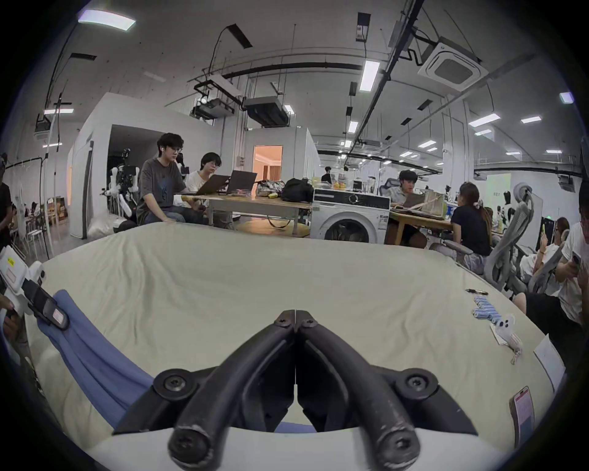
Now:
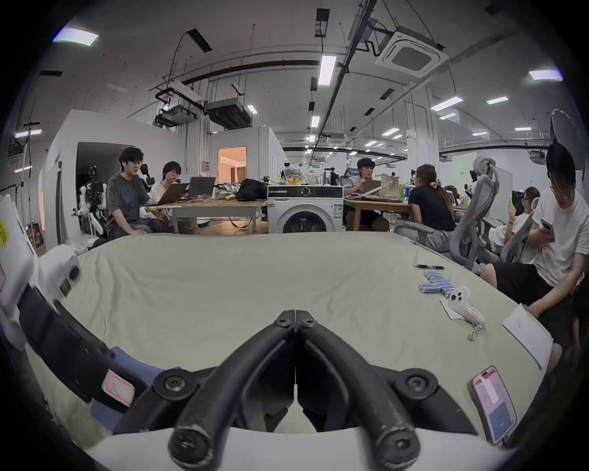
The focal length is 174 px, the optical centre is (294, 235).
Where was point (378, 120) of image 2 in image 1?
[414, 131]
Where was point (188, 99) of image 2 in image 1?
[227, 93]
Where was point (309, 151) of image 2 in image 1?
[343, 156]
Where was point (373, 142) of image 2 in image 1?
[408, 152]
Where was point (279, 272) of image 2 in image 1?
[343, 286]
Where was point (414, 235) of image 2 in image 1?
[452, 255]
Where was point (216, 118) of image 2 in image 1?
[255, 115]
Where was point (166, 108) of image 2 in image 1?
[204, 100]
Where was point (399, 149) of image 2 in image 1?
[433, 162]
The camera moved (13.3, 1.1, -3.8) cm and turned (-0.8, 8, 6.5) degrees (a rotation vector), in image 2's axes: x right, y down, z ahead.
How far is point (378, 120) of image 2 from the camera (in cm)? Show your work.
Match in image 1: (414, 131)
Lens distortion: too large to triangulate
Depth by eye ≈ 635.5 cm
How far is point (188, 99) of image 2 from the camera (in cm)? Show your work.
Match in image 1: (227, 93)
Lens distortion: too large to triangulate
Depth by eye ≈ 335.4 cm
